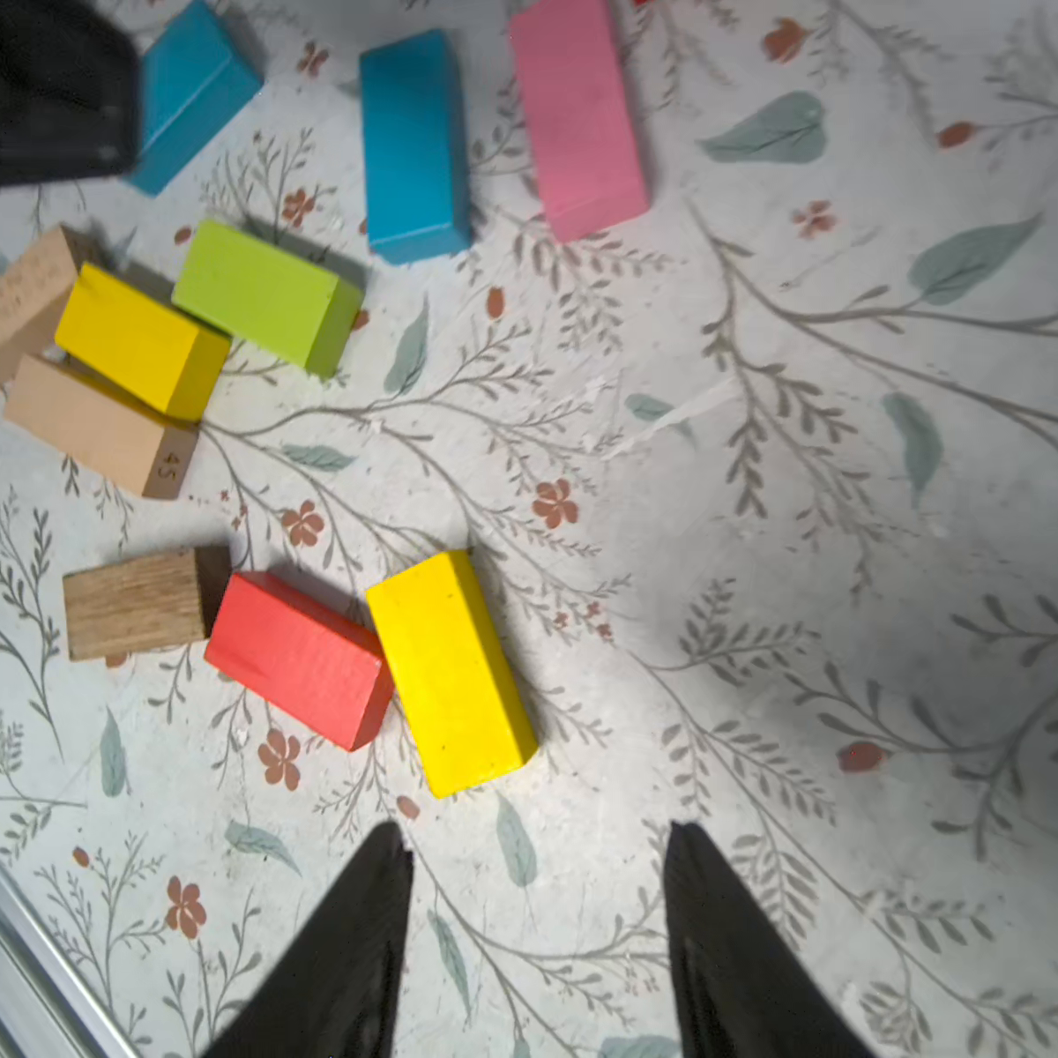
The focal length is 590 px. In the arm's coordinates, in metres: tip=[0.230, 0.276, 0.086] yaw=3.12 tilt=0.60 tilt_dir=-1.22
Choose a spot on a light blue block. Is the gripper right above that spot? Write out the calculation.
Light blue block: at (411, 82)
Where the gripper would land: (611, 734)
Offset right in the picture ≈ -0.059 m
Offset up in the picture ≈ 0.183 m
Picture right, in the arm's axes = (cos(yaw), sin(yaw)) = (cos(3.12), sin(3.12)) = (-1.000, 0.022)
Picture up, in the arm's axes = (-sin(yaw), cos(yaw)) = (-0.022, -1.000)
Move = offset right × picture right + offset up × picture up = -0.059 × (-1.000, 0.022) + 0.183 × (-0.022, -1.000) = (0.055, -0.184) m
Goal = tip + move = (0.230, 0.276) + (0.055, -0.184) = (0.285, 0.092) m
Distance to move = √(0.055² + (-0.184)²) = 0.192 m
Lined up (within 0.02 m)? 0.192 ≥ 0.02, so no
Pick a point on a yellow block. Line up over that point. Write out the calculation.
Yellow block: at (458, 696)
Where the gripper would land: (611, 734)
Offset right in the picture ≈ -0.042 m
Offset up in the picture ≈ 0.010 m
Picture right, in the arm's axes = (cos(yaw), sin(yaw)) = (cos(3.12), sin(3.12)) = (-1.000, 0.022)
Picture up, in the arm's axes = (-sin(yaw), cos(yaw)) = (-0.022, -1.000)
Move = offset right × picture right + offset up × picture up = -0.042 × (-1.000, 0.022) + 0.010 × (-0.022, -1.000) = (0.042, -0.011) m
Goal = tip + move = (0.230, 0.276) + (0.042, -0.011) = (0.272, 0.265) m
Distance to move = √(0.042² + (-0.011)²) = 0.043 m
Lined up before moving (within 0.02 m)? 0.043 ≥ 0.02, so no
